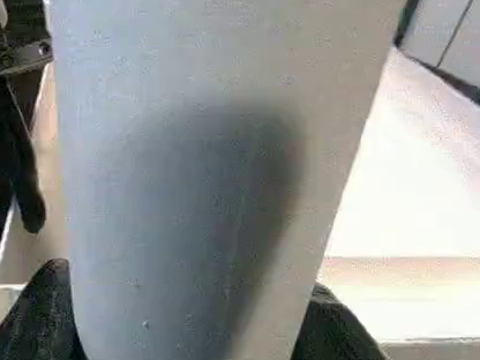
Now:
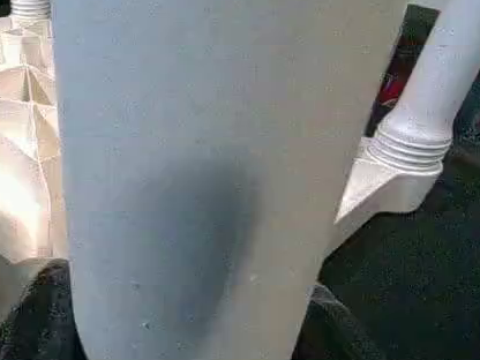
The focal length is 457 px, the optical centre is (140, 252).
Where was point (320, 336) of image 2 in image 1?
on the gripper
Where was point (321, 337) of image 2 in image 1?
on the gripper
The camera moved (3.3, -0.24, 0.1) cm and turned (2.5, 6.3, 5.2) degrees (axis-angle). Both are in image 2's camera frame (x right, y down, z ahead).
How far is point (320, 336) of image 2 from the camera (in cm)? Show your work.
Match in image 1: it moves with the camera, so can't triangulate
Estimated depth ≈ 7.2 cm
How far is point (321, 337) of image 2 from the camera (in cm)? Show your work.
Match in image 1: it moves with the camera, so can't triangulate
Estimated depth ≈ 7.2 cm
